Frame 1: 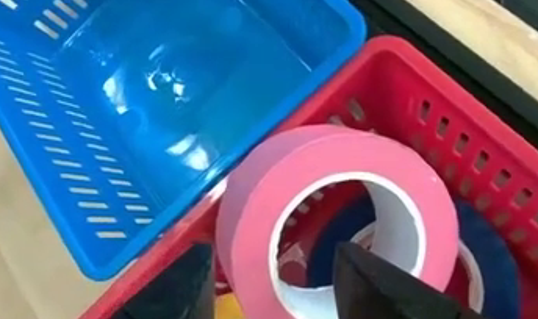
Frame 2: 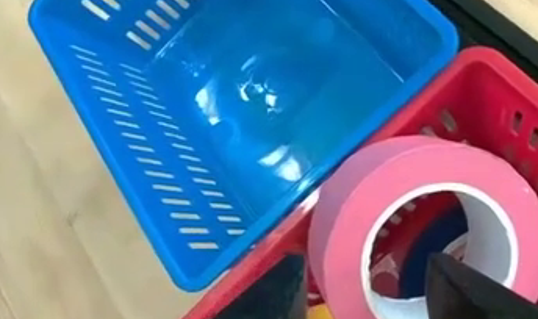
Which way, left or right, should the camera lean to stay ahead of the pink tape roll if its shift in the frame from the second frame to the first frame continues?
left
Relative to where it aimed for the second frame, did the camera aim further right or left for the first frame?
right
